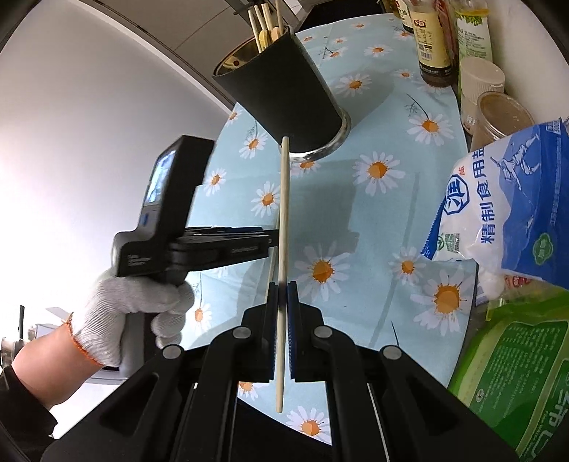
Estimate the camera's range to point [203, 110]. In inches, please.
Around 59.7 inches.
Is point [261, 317] further away from the camera than point [204, 237]? Write 1 for yes and 0 for no.
0
depth of point [437, 166]
In inches, please.
Around 7.9 inches.
Looking at this photo, what's the depth of point [214, 73] in inches?
Around 8.1 inches.
